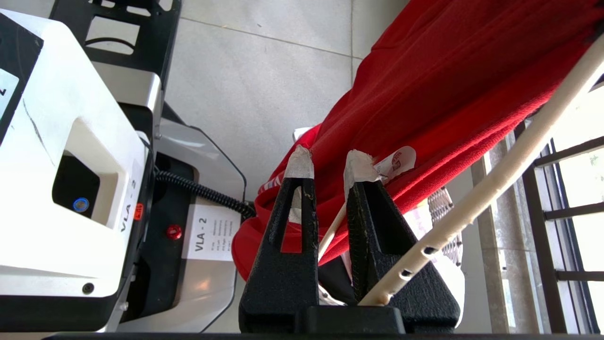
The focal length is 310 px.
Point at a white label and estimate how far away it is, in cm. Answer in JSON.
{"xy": [214, 221], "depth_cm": 59.4}
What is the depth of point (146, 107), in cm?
40.4
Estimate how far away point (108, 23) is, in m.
0.453
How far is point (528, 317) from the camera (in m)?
0.679
